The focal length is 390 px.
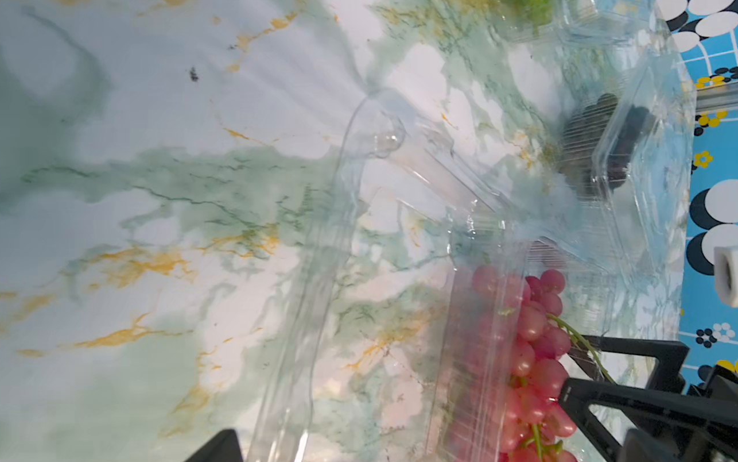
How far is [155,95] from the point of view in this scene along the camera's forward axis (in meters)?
0.15

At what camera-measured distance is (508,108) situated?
0.921 ft

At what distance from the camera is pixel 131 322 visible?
0.15 m

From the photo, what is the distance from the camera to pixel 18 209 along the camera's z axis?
13.1 cm

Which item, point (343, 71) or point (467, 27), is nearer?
point (343, 71)

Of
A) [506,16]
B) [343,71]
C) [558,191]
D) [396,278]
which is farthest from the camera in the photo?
[558,191]

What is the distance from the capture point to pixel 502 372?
20.2 centimetres

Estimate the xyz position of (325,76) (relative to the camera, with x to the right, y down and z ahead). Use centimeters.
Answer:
(-1.9, -6.9, 18.9)

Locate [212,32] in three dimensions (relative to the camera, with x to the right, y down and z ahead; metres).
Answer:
(-0.059, -0.072, 0.160)

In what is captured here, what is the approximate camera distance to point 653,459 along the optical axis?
0.244 ft

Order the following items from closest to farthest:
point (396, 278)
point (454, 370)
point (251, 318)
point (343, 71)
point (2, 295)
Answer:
point (2, 295), point (251, 318), point (343, 71), point (396, 278), point (454, 370)

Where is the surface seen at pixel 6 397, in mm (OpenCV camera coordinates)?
(-105, 46, 131)

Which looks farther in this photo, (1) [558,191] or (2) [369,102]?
(1) [558,191]

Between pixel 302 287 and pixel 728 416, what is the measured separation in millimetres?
199

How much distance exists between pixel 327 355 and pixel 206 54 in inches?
5.21

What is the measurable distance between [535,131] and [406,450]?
0.24 m

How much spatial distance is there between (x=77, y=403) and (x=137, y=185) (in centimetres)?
6.9

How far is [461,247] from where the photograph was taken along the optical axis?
0.825ft

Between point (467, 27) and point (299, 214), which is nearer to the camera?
point (299, 214)

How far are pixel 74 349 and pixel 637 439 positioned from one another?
16.6 cm

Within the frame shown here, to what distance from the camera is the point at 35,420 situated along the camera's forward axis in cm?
13.4

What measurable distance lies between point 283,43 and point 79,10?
0.223 ft

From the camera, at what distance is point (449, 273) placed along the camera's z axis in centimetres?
24.5
